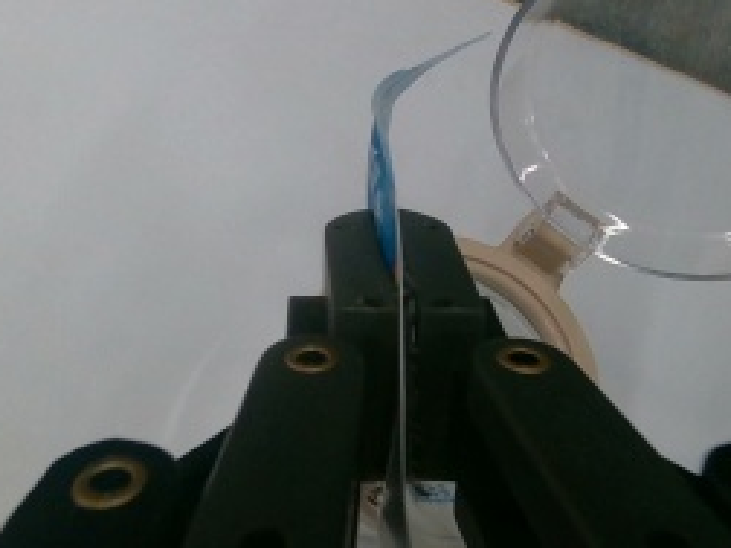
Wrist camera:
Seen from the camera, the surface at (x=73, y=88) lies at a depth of 28.1 cm.
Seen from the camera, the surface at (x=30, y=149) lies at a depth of 26.6 cm.
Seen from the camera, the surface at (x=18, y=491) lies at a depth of 21.6 cm.
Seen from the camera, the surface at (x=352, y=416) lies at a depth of 6.9 cm.
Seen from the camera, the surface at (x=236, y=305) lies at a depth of 25.5 cm.
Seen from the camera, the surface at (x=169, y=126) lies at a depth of 28.1 cm.
